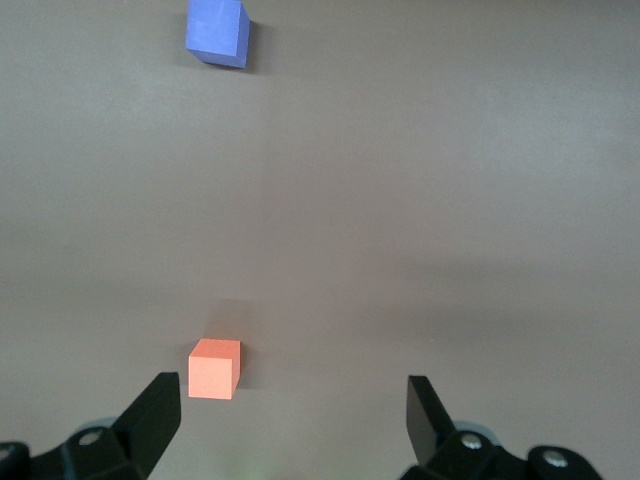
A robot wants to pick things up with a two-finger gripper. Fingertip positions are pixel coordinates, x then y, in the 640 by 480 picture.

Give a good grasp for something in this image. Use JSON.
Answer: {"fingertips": [[186, 367], [245, 367]]}

